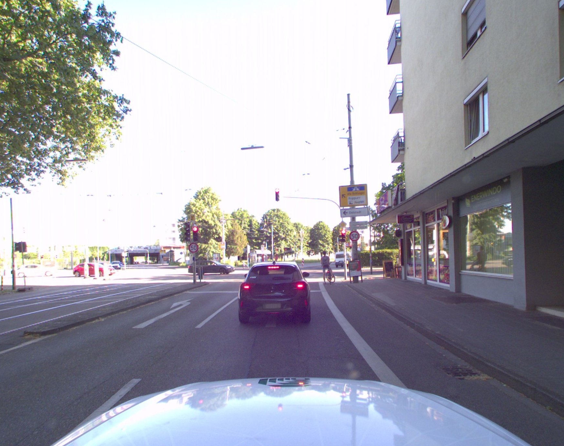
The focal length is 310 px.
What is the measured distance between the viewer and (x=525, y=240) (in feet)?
23.2

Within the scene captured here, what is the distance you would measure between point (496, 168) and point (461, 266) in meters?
4.28

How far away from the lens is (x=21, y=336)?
19.9 feet

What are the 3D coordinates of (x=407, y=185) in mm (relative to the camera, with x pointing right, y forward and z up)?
(6154, 15778, 1727)

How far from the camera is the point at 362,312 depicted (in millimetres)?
8371

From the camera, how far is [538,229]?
710 cm

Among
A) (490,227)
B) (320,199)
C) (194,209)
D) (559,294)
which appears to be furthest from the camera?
(194,209)

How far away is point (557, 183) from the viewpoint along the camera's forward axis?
7.15 meters

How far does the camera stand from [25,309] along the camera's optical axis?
9.92 meters

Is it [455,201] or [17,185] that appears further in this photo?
[17,185]

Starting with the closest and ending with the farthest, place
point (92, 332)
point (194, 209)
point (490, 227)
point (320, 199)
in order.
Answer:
point (92, 332) → point (490, 227) → point (320, 199) → point (194, 209)

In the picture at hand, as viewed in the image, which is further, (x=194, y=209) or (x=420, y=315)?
(x=194, y=209)

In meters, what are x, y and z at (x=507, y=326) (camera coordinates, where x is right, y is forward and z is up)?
(4.12, 5.61, -1.88)

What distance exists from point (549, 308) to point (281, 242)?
6927 centimetres

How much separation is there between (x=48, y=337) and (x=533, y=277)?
10327 millimetres

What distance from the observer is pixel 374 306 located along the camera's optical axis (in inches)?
370

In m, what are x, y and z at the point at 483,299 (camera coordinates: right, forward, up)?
(5.59, 8.59, -2.11)

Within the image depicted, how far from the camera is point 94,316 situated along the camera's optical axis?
7675mm

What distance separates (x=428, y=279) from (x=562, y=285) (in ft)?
21.1

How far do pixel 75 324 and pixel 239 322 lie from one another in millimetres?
3714

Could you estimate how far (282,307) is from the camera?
681cm

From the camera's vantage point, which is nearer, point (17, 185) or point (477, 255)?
point (477, 255)

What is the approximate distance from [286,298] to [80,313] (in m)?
5.62
